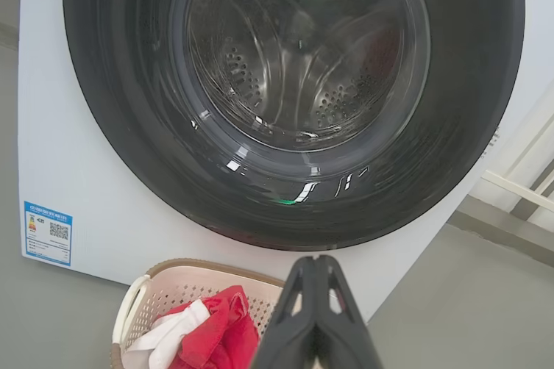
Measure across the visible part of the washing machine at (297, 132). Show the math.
True size: about 63.0 cm
Opposite edges: (18, 132), (510, 132)
Apparent size = 510 - 18 = 492 px
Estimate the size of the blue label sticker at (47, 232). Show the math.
True size: about 7.2 cm
Opposite edges: (25, 232), (72, 234)
Apparent size = sqrt((72 - 25)^2 + (234 - 232)^2) = 47 px
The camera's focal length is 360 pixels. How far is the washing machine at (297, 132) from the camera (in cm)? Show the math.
Depth = focal length * true size / apparent size = 360 * 63.0 / 492 = 46.1 cm
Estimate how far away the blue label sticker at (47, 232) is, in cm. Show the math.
Depth = focal length * true size / apparent size = 360 * 7.2 / 47 = 55.1 cm
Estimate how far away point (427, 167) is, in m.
0.45
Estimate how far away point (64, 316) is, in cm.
52.1
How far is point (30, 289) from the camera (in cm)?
53.0
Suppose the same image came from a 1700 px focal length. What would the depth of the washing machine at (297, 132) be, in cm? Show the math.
Depth = focal length * true size / apparent size = 1700 * 63.0 / 492 = 217.7 cm
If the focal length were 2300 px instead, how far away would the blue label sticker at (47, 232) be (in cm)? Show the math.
Depth = focal length * true size / apparent size = 2300 * 7.2 / 47 = 352.3 cm
